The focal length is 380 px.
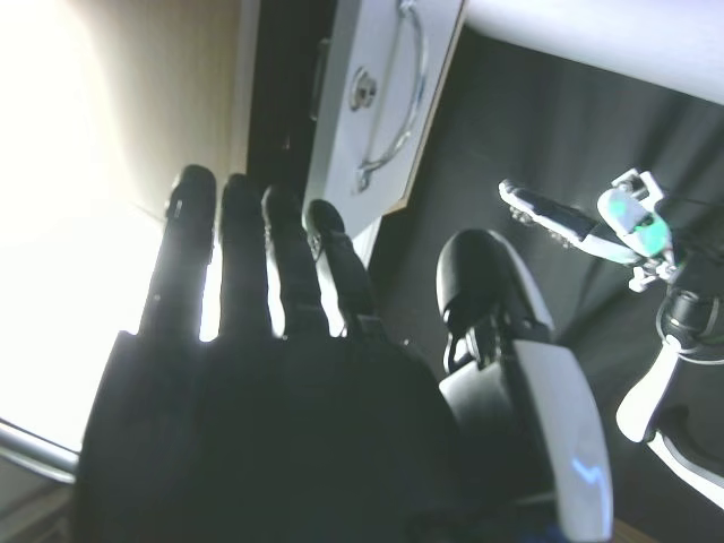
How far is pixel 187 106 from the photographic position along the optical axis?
0.226m

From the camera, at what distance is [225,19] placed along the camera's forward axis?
0.190 m

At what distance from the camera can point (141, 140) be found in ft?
0.834

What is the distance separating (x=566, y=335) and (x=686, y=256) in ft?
2.074

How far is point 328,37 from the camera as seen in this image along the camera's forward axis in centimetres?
18.7

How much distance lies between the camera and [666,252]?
467mm

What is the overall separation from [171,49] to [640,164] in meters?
0.984

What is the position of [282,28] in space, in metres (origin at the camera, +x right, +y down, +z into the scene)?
(-0.047, -0.138, 0.190)

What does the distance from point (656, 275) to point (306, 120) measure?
1.645 feet

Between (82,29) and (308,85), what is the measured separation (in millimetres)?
163

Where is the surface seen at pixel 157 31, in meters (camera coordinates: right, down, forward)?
(-0.125, -0.155, 0.212)

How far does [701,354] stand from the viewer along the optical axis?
54.2cm

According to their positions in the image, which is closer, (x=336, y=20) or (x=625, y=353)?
(x=336, y=20)

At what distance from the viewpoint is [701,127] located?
76.2cm

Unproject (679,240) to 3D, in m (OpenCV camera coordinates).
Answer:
(0.399, -0.076, 0.481)

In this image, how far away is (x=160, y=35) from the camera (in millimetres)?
213

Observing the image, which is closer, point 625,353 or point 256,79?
point 256,79

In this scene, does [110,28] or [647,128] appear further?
[647,128]

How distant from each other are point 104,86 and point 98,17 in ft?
0.131

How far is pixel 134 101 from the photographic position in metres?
0.242

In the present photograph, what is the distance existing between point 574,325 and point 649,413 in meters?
0.457
